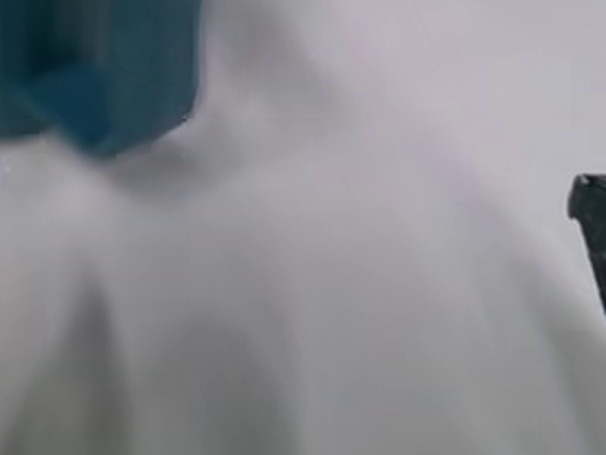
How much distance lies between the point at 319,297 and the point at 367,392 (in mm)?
19

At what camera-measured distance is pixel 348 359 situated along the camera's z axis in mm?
146

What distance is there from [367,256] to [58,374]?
0.061m

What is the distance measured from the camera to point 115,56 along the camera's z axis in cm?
12.4

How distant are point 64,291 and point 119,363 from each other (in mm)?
16

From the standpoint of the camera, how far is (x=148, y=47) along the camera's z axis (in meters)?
0.125

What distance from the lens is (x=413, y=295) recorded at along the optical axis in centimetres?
15.8

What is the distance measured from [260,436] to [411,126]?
0.083 meters

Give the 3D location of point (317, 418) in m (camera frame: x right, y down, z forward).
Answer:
(0.002, 0.029, 0.137)

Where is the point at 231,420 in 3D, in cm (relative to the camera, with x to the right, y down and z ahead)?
(-1.1, 2.9, 13.3)

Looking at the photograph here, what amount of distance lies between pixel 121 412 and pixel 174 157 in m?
0.056

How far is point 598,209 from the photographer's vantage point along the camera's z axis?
104 mm

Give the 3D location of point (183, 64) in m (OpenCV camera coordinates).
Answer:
(-0.018, -0.025, 0.130)

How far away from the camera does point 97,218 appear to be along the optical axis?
152mm

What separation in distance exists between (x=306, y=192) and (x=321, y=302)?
2.5cm

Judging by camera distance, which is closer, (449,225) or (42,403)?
(42,403)

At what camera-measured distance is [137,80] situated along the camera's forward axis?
0.128 m

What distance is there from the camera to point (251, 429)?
13.3 centimetres

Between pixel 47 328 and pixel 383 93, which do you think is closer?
pixel 47 328

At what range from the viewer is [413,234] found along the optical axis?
0.168 metres
